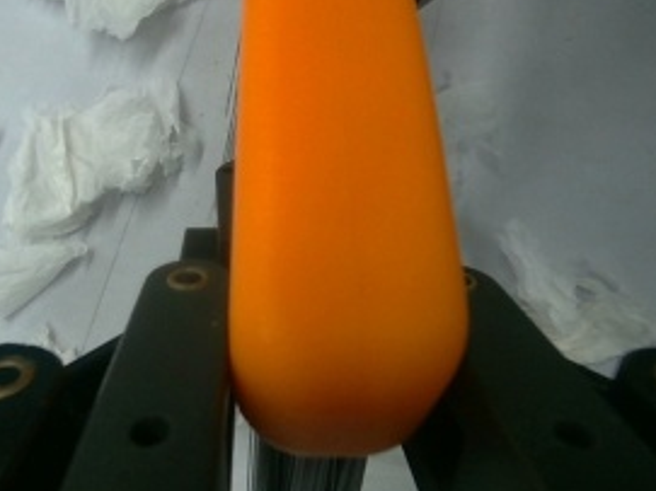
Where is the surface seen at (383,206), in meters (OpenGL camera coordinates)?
(0.007, 0.005, -0.068)

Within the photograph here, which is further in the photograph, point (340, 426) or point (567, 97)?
point (567, 97)

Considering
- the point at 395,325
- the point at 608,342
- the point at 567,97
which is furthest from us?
the point at 567,97

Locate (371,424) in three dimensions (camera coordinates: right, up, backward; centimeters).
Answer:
(0.5, -2.2, -6.6)

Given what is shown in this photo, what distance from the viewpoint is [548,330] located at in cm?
16.9

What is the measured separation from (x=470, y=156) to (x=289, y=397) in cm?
14.3

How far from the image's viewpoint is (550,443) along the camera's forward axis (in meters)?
0.056

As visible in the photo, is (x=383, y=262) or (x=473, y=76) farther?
(x=473, y=76)

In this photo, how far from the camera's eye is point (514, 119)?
0.190m

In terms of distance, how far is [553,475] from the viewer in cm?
5.2

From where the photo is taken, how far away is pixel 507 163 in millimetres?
186

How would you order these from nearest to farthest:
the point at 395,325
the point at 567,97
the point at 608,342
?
the point at 395,325, the point at 608,342, the point at 567,97

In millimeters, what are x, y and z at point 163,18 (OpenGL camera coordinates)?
(-69, 95, -212)

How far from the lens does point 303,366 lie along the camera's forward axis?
2.44 inches

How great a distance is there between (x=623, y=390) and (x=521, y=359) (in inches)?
0.46

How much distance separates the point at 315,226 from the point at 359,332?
1.4 cm

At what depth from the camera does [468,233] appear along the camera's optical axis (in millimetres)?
180

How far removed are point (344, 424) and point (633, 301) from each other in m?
0.138

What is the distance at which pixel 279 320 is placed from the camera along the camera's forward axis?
0.063 meters

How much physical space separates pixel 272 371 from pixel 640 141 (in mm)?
169

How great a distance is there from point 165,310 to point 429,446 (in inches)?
1.66

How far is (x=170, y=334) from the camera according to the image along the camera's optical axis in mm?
69

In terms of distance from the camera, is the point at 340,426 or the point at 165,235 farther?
the point at 165,235
